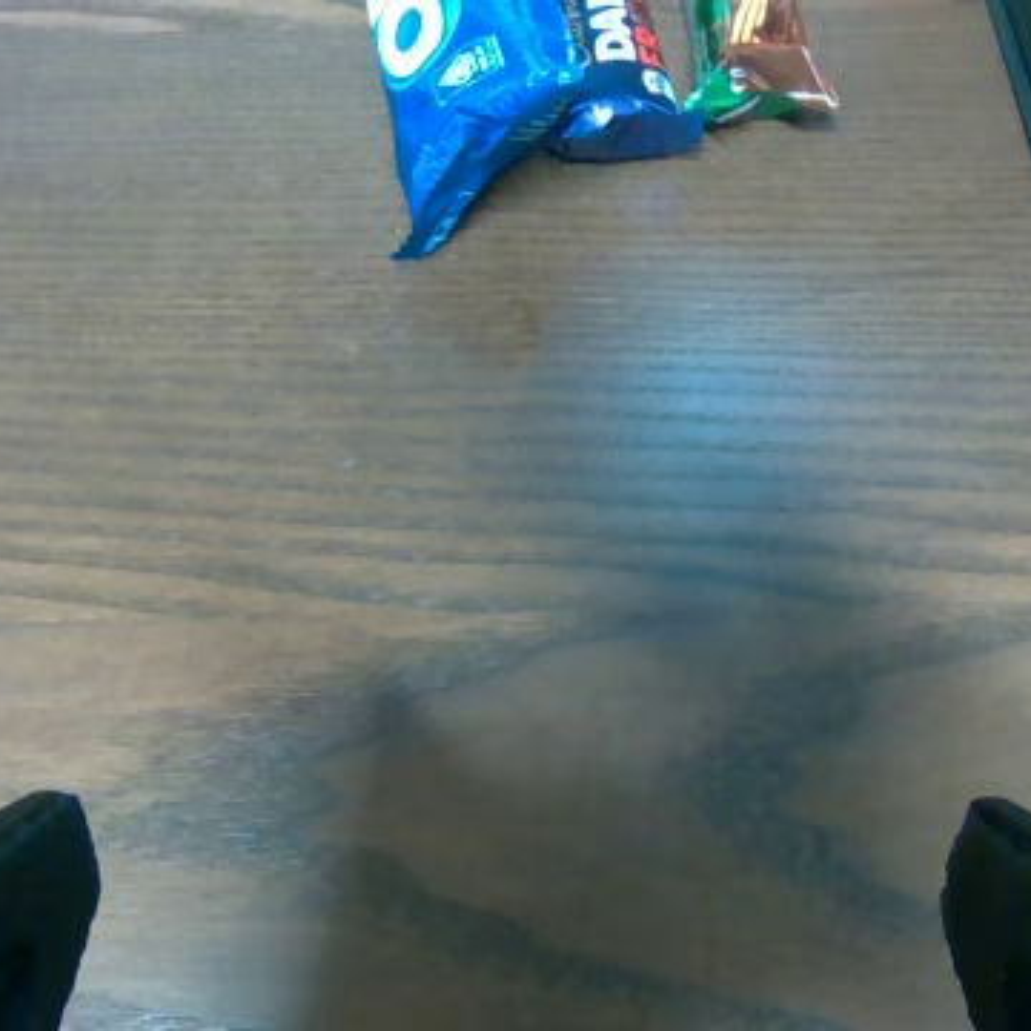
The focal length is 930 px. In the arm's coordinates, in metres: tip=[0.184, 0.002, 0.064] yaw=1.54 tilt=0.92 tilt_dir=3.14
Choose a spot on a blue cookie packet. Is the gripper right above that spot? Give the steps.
Blue cookie packet: pixel (482, 61)
Where the gripper would land: (519, 902)
Gap right in the image: about -0.008 m
Gap up in the image: about 0.161 m
Image right, in the arm's axes = (cos(yaw), sin(yaw)) = (cos(1.54), sin(1.54)) = (0.031, 1.000)
Image up, in the arm's axes = (-sin(yaw), cos(yaw)) = (-1.000, 0.031)
Move = gap right * image right + gap up * image up = -0.008 * (0.031, 1.000) + 0.161 * (-1.000, 0.031) = (-0.161, -0.003) m
Goal = tip + move = (0.184, 0.002) + (-0.161, -0.003) = (0.023, -0.001) m
Length of the move = sqrt((-0.161)^2 + (-0.003)^2) = 0.161 m
Lined up (within 0.02 m)? 0.161 >= 0.02, so no
